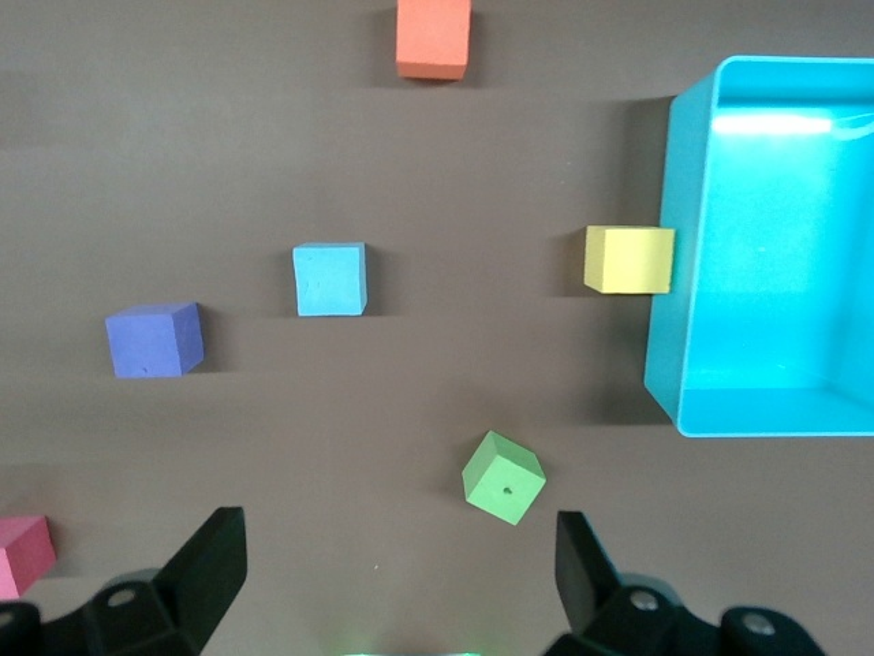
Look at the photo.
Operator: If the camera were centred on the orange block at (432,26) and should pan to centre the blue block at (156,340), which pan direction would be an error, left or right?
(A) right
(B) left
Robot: A
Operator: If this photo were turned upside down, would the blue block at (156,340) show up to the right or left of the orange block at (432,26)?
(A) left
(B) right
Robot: B
